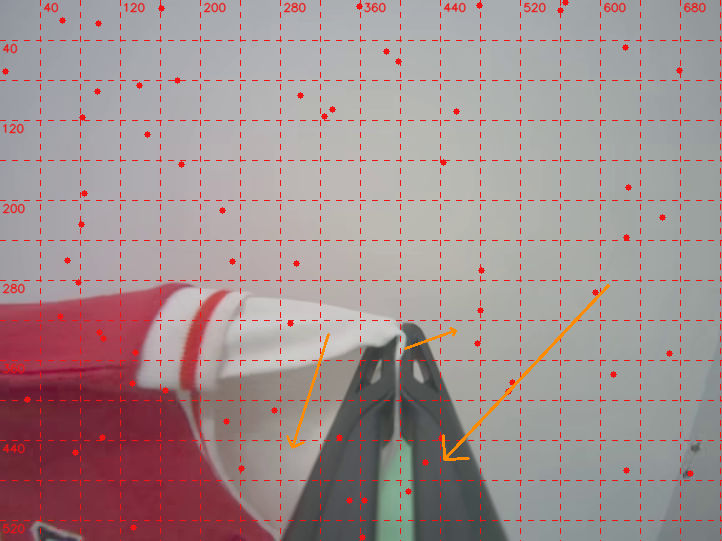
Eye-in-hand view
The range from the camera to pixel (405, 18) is 27 centimeters.
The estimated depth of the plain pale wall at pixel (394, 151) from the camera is 28 centimeters.
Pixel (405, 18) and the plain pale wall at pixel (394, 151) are 9 centimeters apart.
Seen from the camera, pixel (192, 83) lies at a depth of 28 centimeters.
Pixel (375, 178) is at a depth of 29 centimeters.
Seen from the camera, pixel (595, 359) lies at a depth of 30 centimeters.
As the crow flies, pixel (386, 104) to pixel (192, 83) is 14 centimeters.
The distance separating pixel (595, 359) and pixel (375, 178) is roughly 24 centimeters.
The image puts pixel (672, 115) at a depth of 27 centimeters.
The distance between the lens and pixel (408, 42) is 27 centimeters.
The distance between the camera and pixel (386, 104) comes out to 28 centimeters.
